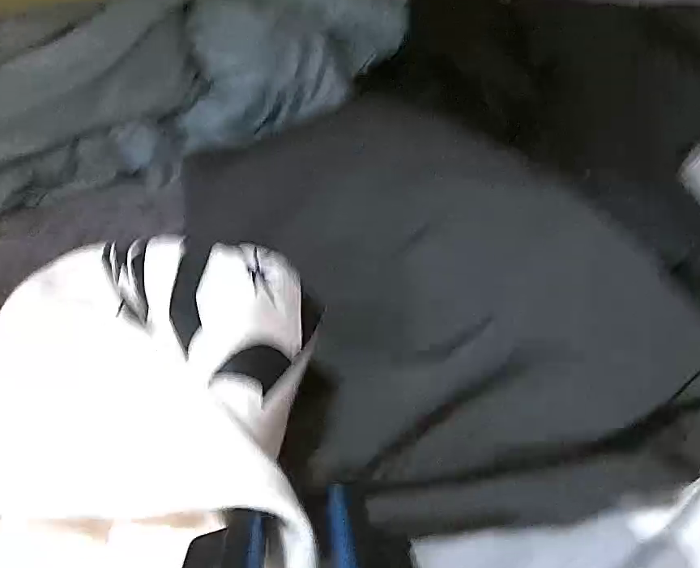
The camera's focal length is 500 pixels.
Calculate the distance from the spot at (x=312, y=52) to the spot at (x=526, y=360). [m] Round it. 0.69
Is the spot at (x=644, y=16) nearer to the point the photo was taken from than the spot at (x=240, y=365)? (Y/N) N.
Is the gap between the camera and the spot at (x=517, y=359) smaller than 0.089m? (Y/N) N.
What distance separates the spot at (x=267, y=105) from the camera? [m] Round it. 0.74
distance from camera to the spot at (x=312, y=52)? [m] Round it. 0.72
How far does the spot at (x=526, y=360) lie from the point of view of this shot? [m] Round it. 0.17
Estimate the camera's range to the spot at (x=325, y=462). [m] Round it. 0.16
